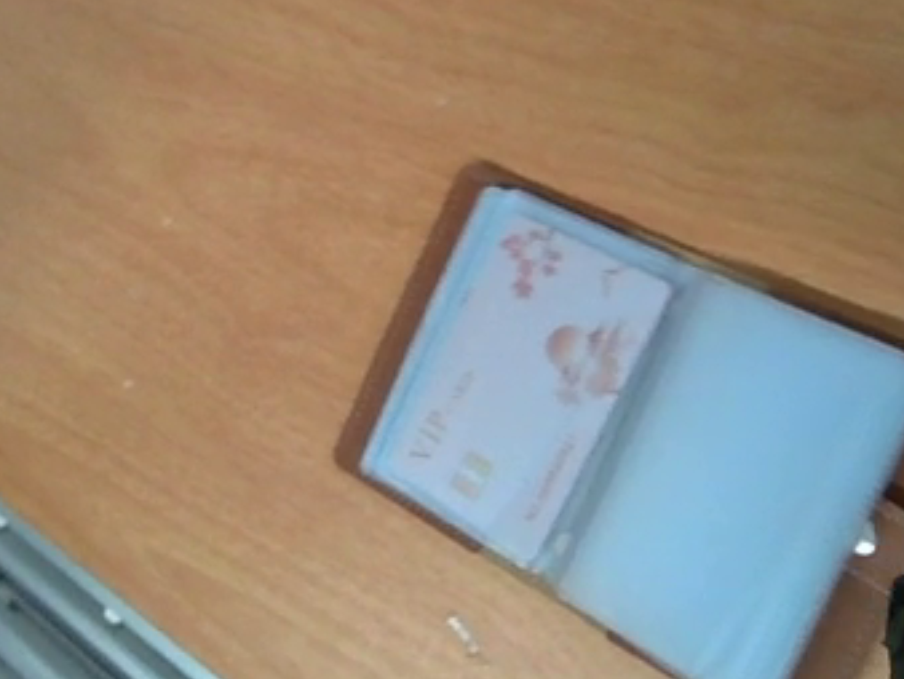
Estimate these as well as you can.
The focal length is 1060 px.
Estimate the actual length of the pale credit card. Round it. 9cm.
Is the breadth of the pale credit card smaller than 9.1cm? yes
